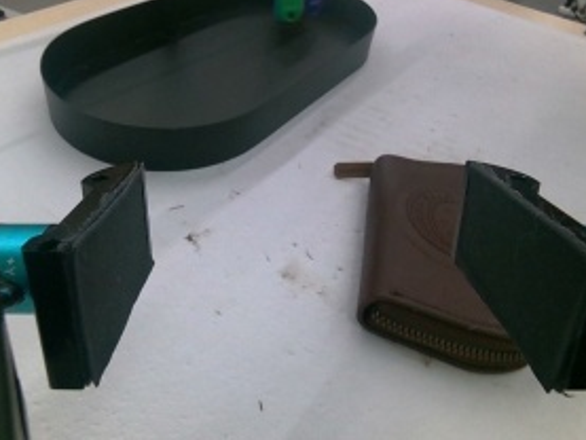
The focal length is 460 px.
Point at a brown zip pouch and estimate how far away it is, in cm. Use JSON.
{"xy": [422, 307], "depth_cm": 18.1}
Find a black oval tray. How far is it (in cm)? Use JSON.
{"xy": [178, 75], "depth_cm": 34.3}
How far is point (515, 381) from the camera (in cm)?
18.9
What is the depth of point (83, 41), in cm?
32.5
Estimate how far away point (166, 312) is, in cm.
19.7
